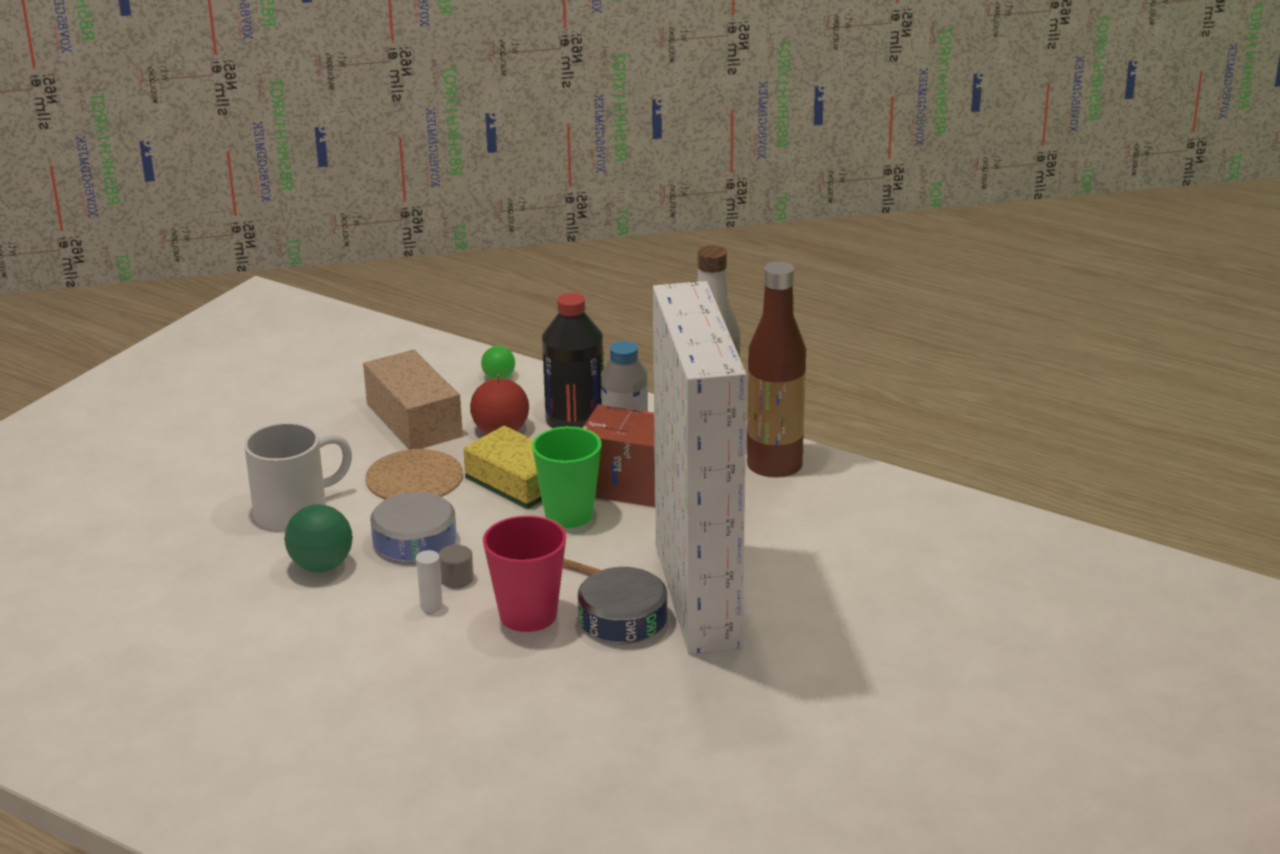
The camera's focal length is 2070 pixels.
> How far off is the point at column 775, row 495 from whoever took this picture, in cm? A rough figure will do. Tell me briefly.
Approximately 215cm.
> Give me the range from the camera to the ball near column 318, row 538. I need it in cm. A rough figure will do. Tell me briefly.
The camera is 200cm from the ball near column 318, row 538.
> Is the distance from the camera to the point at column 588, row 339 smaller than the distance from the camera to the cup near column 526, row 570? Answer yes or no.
no
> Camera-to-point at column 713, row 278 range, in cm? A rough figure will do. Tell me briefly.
I'd say 213cm.
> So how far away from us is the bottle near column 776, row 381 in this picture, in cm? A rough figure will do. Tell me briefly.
Somewhere near 212cm.
